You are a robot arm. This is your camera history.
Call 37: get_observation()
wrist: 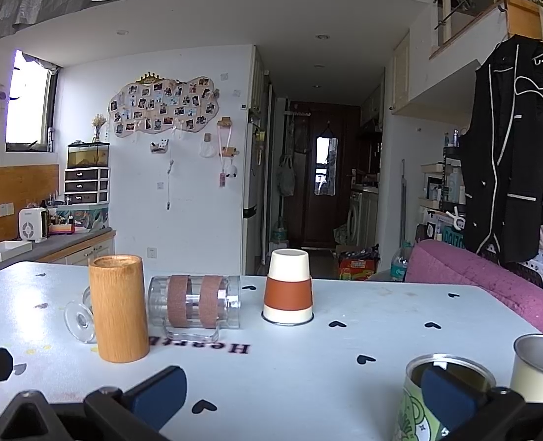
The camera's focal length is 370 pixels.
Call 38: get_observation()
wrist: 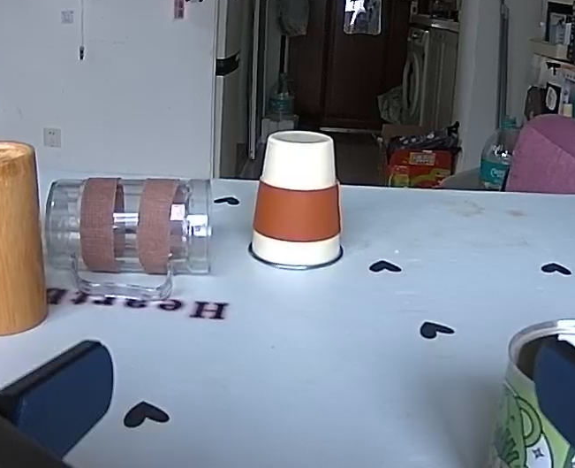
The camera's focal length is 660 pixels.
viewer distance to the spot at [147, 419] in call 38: 13.6 inches
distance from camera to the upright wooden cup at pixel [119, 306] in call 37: 15.3 inches
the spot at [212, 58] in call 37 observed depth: 102.0 inches
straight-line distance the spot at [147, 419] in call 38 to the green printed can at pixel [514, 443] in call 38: 7.6 inches
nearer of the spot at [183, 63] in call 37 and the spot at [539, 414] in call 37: the spot at [539, 414] in call 37
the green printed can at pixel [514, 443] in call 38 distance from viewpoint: 10.1 inches
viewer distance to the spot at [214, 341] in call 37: 18.3 inches
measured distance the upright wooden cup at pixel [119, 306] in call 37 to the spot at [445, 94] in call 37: 71.4 inches
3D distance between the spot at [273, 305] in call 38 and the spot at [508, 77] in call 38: 86.5 inches
